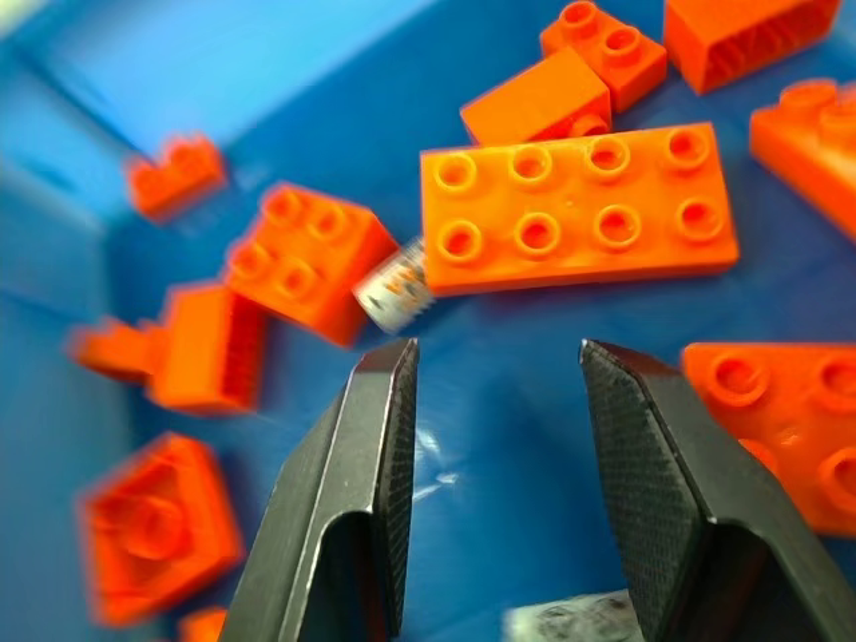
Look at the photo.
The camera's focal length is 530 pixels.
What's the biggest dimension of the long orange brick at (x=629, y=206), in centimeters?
about 6.3 cm

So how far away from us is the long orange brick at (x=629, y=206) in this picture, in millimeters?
about 110 mm

